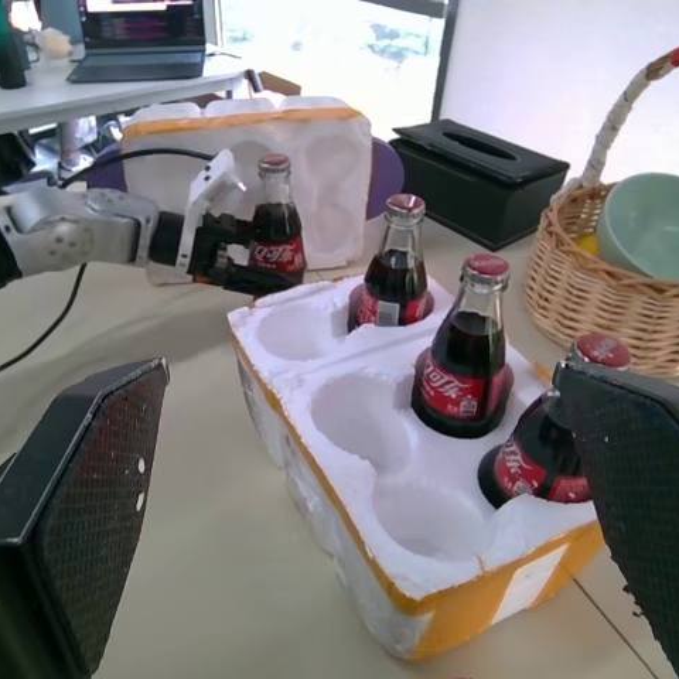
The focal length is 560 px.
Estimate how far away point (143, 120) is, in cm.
52.8
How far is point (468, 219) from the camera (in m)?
0.72
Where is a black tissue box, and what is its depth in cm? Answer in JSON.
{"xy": [484, 187], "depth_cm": 67.5}
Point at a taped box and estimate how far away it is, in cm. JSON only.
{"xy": [434, 565], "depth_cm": 27.6}
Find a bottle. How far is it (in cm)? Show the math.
Position in the image: (463, 378)
Edges: (456, 436), (480, 255)
Span in pixels = √((480 − 456)² + (436 − 255)²) = 183 px
True span ≈ 11.9 cm
Distance from the camera = focal length × true span ÷ span in pixels = 560 × 11.9 ÷ 183 = 36.4 cm
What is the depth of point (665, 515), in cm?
7.2
